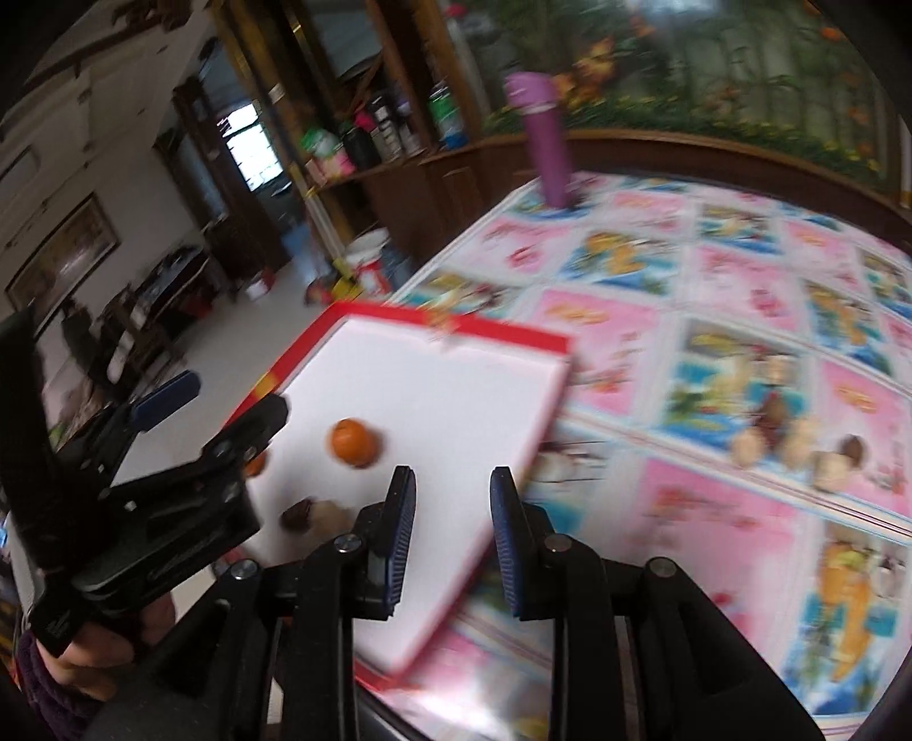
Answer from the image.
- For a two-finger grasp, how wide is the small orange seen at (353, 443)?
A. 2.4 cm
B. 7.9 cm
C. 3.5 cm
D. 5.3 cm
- C
